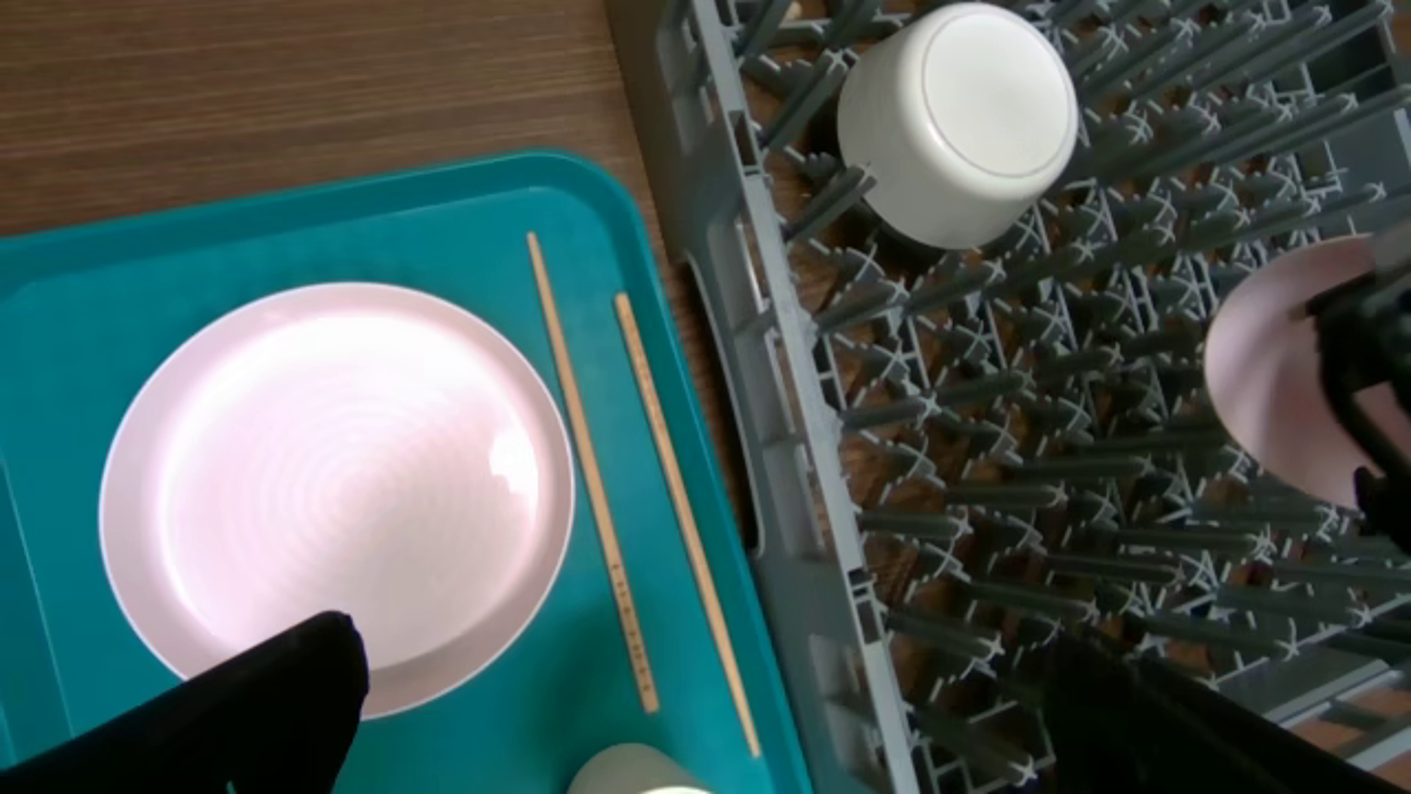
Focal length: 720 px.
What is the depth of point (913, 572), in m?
0.376
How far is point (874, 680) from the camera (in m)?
0.273
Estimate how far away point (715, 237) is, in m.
0.326
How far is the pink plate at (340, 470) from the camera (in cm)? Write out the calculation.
Actual size ≈ 18.5 cm
Edge pixels: (113, 443), (565, 541)
Apparent size = √((565 − 113)² + (541 − 443)²) = 463 px
Distance from the camera = focal length × actual size ÷ apparent size = 720 × 18.5 ÷ 463 = 28.8 cm
